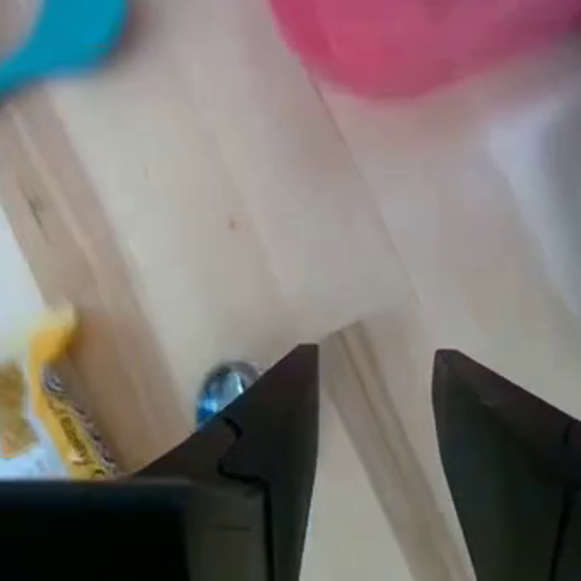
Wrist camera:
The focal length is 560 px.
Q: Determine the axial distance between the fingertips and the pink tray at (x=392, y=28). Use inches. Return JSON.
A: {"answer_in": 4.5}
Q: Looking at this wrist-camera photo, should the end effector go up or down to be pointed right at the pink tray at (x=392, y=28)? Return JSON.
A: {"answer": "up"}
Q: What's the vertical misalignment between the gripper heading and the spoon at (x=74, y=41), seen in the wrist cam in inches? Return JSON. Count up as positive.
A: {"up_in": 2.6}
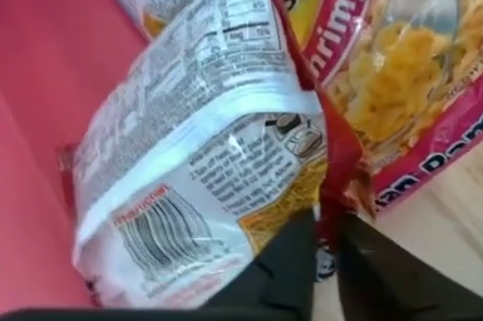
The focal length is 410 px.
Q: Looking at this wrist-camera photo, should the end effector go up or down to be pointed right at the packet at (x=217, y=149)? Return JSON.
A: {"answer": "up"}
